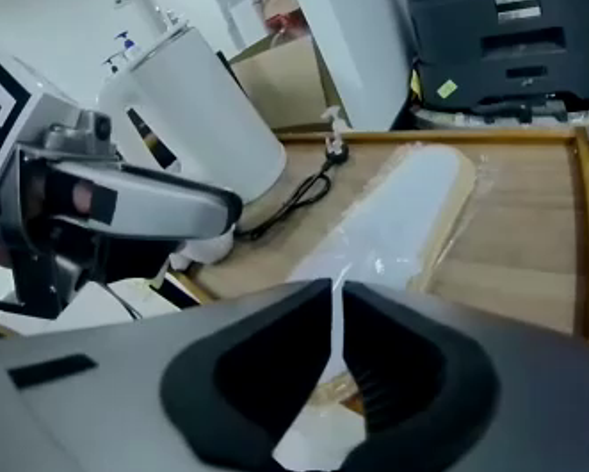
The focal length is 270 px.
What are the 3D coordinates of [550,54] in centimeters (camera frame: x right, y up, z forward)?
(58.9, 38.0, 34.9)

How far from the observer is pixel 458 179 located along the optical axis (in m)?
0.24

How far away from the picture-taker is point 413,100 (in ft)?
2.50

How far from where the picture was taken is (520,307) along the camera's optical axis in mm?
159

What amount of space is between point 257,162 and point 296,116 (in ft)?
1.57

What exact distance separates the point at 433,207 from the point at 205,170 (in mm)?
302

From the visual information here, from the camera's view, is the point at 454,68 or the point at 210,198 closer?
the point at 210,198

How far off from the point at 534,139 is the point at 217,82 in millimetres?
396

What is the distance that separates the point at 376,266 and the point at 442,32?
2.137 ft

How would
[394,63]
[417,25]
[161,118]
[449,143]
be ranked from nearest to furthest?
[449,143]
[161,118]
[417,25]
[394,63]

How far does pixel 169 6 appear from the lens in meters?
2.30

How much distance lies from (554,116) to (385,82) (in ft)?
1.69

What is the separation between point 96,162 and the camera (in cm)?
17.4

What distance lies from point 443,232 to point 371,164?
14.2 cm

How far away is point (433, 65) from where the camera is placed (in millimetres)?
573

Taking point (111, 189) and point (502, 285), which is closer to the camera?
point (111, 189)

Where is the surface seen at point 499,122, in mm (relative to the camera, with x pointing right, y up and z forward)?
(554, 281, 552)

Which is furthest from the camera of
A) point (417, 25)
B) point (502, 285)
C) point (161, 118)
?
point (417, 25)

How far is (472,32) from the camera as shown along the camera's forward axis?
424mm

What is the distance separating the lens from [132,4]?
2085mm

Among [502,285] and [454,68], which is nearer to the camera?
[502,285]

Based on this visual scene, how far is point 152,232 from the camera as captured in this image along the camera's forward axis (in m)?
0.15

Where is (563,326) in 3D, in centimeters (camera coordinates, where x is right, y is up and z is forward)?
(17.2, -7.6, 13.3)
